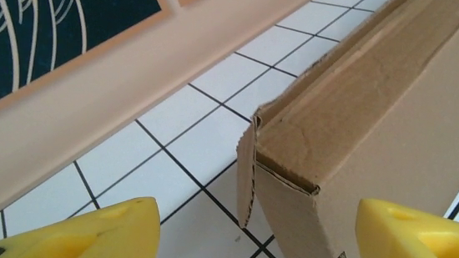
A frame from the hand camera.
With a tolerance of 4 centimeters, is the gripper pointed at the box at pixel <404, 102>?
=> No
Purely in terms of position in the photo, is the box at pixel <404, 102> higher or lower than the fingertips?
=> Higher
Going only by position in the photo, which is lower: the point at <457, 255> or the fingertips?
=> The point at <457, 255>
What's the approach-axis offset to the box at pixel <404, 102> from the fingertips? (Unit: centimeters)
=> 8.2 centimeters
